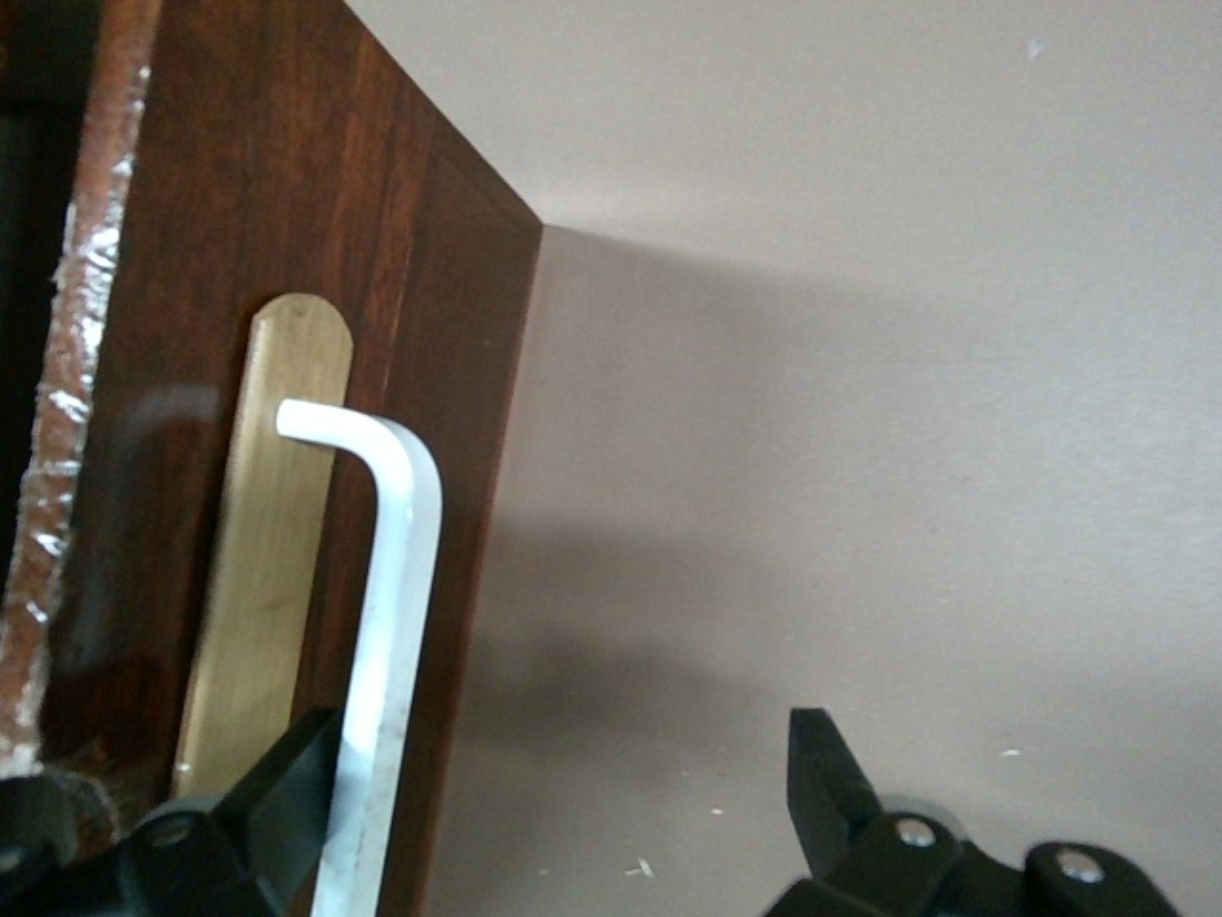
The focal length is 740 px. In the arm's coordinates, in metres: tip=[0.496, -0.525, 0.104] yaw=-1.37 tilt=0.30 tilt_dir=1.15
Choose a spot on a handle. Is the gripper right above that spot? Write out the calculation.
Handle: at (388, 447)
Going straight down, the gripper lands at: (663, 658)
Offset right in the image ≈ -0.024 m
Offset up in the image ≈ 0.064 m
Image right, in the arm's axes = (cos(yaw), sin(yaw)) = (cos(-1.37), sin(-1.37)) = (0.199, -0.980)
Image up, in the arm's axes = (-sin(yaw), cos(yaw)) = (0.980, 0.199)
Move = offset right × image right + offset up × image up = -0.024 × (0.199, -0.980) + 0.064 × (0.980, 0.199) = (0.058, 0.036) m
Target = tip + move = (0.496, -0.525) + (0.058, 0.036) = (0.554, -0.489) m
Length of the move = √(0.058² + 0.036²) = 0.068 m
Lined up (within 0.02 m)? 0.068 ≥ 0.02, so no
